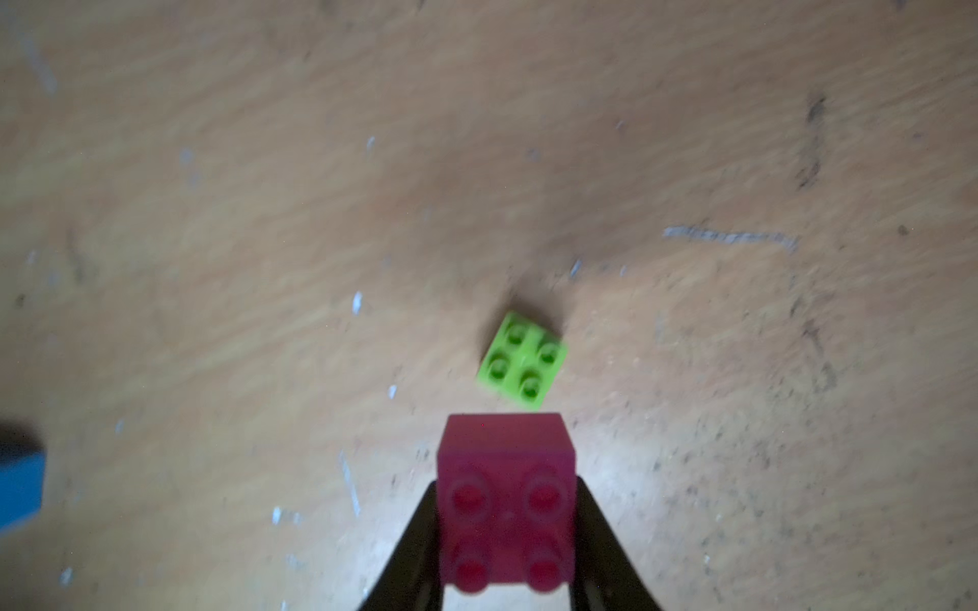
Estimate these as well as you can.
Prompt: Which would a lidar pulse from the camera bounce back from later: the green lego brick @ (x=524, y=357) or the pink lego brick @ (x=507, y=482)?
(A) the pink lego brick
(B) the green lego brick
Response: (B)

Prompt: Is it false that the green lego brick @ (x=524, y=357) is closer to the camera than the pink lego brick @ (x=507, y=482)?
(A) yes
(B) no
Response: (A)

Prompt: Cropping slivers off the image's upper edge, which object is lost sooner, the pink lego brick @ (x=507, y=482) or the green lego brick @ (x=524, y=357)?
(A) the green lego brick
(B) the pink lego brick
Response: (A)

